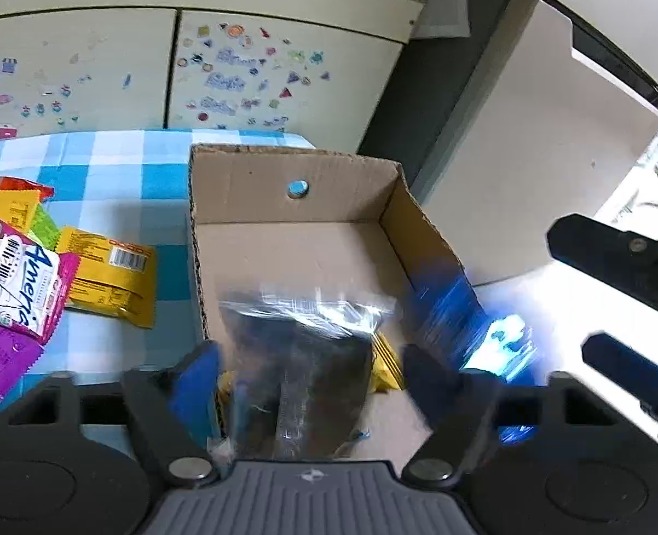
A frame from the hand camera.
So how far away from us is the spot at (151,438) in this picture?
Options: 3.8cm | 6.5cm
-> 6.5cm
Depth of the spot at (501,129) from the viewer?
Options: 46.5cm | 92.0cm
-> 46.5cm
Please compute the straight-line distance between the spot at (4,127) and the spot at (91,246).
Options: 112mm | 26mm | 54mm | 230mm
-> 230mm
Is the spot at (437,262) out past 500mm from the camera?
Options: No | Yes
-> No
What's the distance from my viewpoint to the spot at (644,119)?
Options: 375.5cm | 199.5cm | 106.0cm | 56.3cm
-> 56.3cm
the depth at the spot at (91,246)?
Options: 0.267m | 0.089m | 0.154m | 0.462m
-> 0.267m
